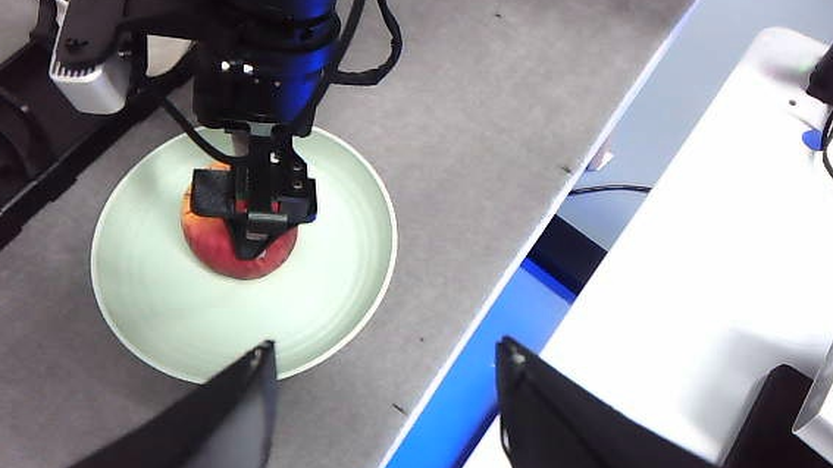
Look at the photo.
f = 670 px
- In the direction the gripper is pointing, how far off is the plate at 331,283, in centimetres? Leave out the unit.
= 30.3
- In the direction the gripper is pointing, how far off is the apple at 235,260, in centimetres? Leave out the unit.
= 26.8
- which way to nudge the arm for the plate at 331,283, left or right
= left
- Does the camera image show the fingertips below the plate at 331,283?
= yes
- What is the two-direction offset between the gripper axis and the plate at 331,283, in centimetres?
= left by 3.9 and down by 12.3
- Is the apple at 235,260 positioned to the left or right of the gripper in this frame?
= left
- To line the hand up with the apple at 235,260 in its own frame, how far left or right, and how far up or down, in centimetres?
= left by 9.3 and down by 9.0
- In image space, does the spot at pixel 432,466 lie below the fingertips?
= yes
